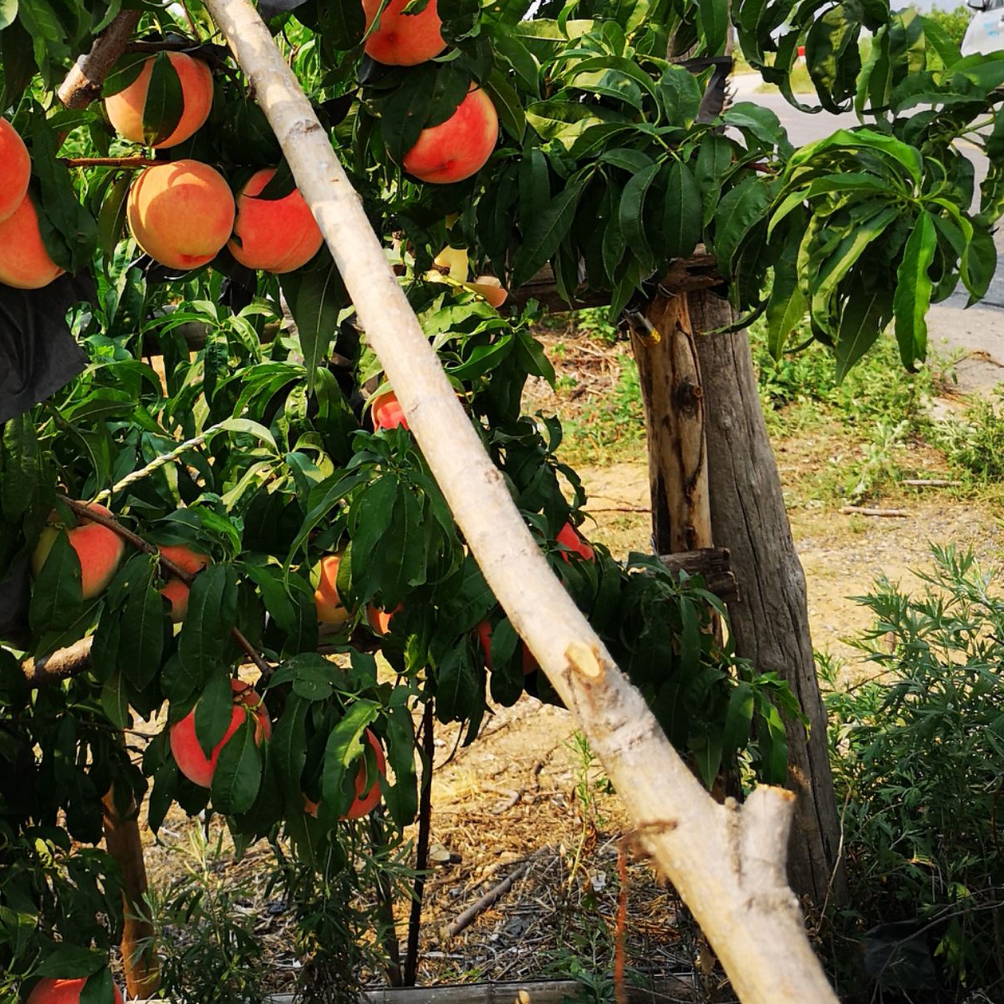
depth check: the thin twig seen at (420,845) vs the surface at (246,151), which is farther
the thin twig seen at (420,845)
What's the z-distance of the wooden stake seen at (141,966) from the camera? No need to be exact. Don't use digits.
one hundred seventy-two centimetres
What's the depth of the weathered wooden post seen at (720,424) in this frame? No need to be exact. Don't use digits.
one hundred eighty-seven centimetres
